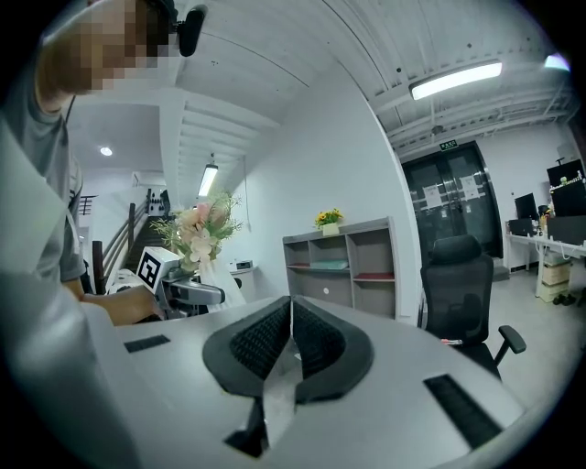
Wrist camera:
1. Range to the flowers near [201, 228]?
It's roughly 19.2 centimetres from the lens.
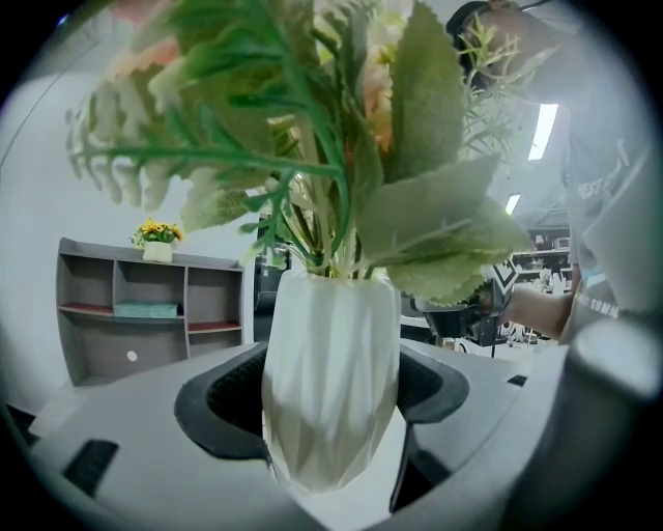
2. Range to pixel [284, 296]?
It's roughly 8.1 centimetres from the lens.
